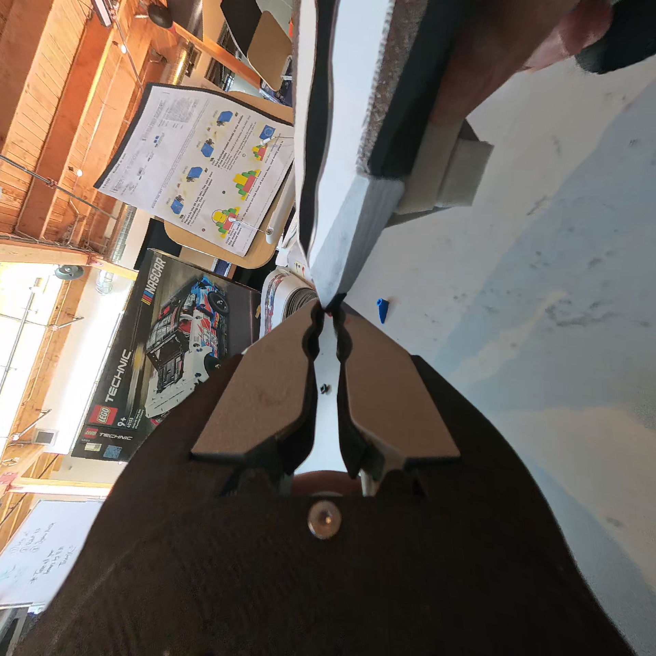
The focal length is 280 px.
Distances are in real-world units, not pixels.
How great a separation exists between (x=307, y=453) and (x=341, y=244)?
0.065 metres

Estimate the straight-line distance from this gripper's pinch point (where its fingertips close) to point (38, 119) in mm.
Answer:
6087

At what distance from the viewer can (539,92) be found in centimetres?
18.3

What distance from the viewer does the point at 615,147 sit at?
13.2 centimetres

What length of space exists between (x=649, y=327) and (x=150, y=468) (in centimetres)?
16.7

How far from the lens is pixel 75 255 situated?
4.774 meters

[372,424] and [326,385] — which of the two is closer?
[372,424]

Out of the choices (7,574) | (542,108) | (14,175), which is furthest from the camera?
(14,175)

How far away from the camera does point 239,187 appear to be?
1.808ft

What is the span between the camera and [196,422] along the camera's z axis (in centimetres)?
7.2

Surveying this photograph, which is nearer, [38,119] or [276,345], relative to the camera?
[276,345]

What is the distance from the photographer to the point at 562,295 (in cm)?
13.1

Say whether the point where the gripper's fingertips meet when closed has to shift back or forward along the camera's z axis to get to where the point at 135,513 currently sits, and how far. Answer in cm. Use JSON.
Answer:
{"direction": "back", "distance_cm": 9.8}

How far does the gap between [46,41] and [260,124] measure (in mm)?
5377

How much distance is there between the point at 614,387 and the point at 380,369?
9.4 cm

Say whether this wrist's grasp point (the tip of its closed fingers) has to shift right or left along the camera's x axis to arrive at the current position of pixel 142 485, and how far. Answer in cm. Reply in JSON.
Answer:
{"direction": "left", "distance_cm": 3.9}

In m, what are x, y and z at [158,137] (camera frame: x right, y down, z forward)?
(-0.375, -0.421, 0.607)

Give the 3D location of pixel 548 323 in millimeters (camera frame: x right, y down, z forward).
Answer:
(106, -2, 132)

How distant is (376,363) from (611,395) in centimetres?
9.4

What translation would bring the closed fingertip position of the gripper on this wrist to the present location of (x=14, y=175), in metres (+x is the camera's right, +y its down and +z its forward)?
(-4.289, -2.070, 3.617)

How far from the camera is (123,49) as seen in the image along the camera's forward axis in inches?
178.91

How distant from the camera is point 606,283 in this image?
11.8cm

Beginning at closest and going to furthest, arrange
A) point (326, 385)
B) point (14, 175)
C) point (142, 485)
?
point (142, 485)
point (326, 385)
point (14, 175)

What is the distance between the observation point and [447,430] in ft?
0.230

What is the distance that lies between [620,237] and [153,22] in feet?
26.081

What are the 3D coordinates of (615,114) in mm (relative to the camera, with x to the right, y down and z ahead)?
(143, -106, 137)

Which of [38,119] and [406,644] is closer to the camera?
[406,644]
